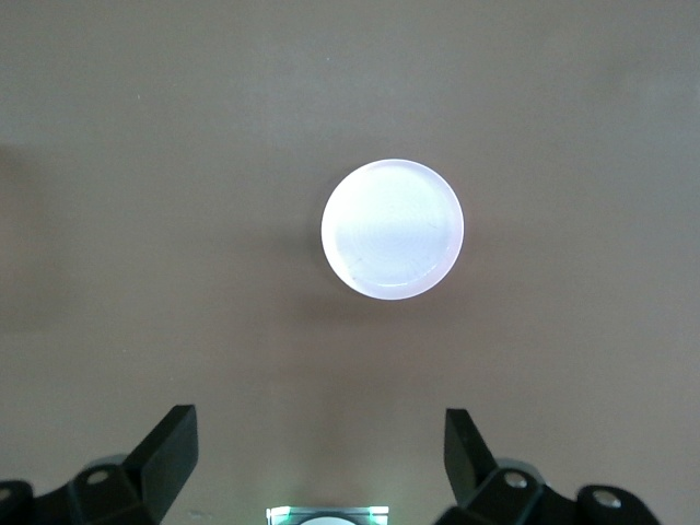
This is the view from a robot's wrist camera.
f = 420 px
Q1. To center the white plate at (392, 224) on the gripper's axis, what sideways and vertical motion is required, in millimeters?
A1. right by 67 and up by 65

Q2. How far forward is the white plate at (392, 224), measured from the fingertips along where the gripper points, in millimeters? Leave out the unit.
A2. 408

